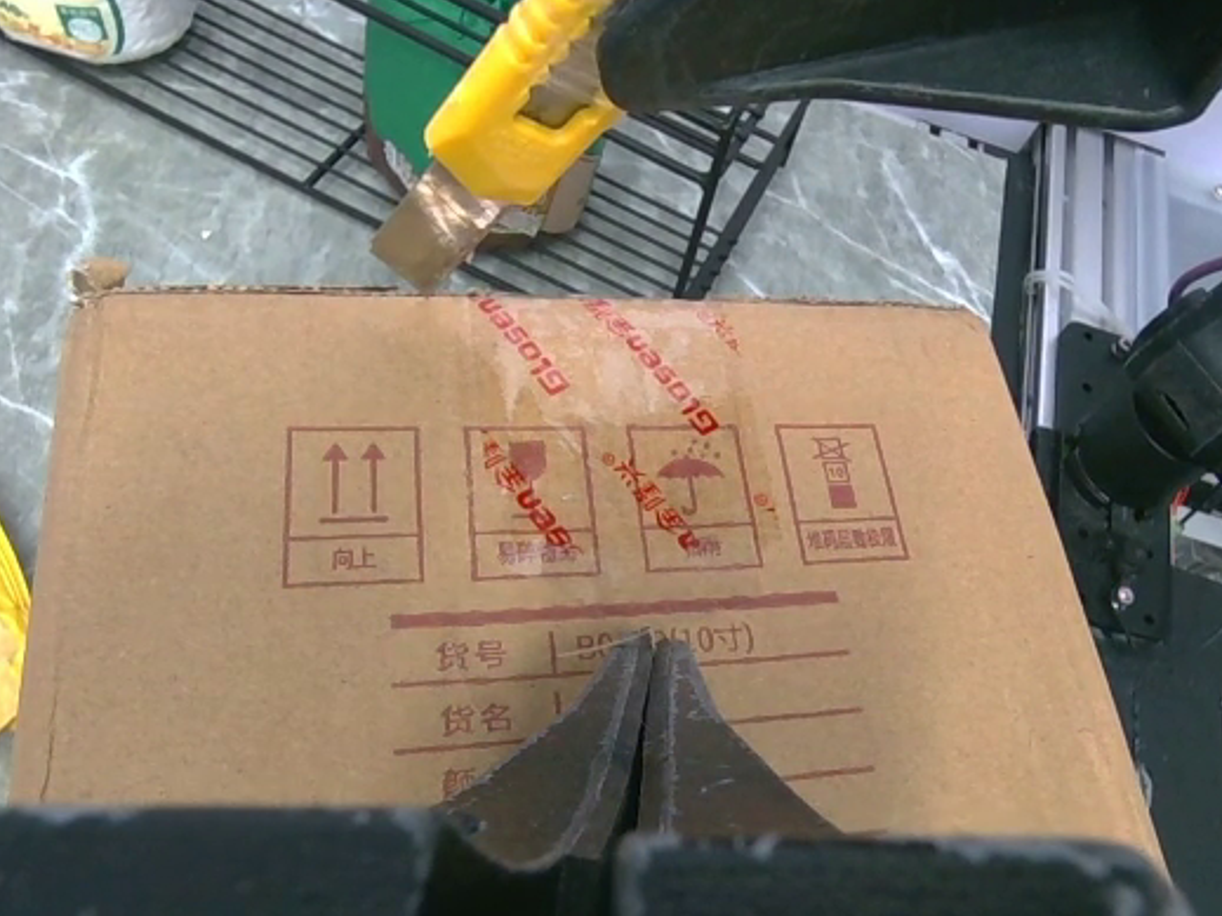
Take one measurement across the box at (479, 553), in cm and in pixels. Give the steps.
Real span ≈ 17.7 cm
Opposite edges: (42, 533), (1070, 581)
Span in pixels = sqrt((1070 - 42)^2 + (581 - 533)^2) = 1029 px
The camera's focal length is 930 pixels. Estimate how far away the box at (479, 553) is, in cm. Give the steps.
Distance from the camera = focal length * real span / span in pixels = 930 * 17.7 / 1029 = 16.0 cm
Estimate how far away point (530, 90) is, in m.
0.130
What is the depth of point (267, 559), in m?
0.145
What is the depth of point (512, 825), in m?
0.075
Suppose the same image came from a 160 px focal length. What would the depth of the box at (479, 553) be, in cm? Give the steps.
Distance from the camera = focal length * real span / span in pixels = 160 * 17.7 / 1029 = 2.8 cm
